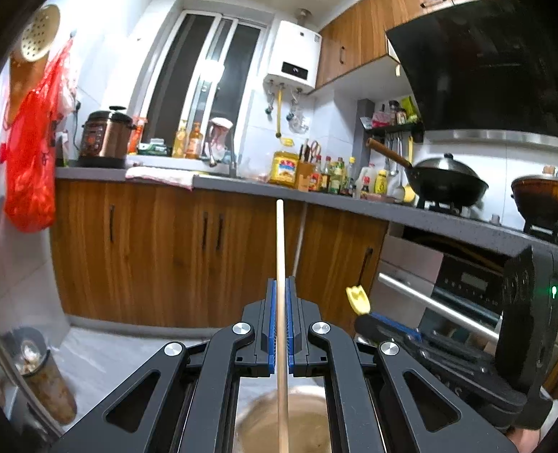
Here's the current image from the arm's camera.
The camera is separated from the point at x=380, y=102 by 1217 millimetres.
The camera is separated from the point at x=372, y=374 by 58 millimetres.
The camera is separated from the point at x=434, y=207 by 695 millimetres.
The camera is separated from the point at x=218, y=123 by 1064 millimetres.
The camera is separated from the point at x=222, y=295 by 946 millimetres.
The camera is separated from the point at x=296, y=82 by 1264 millimetres.
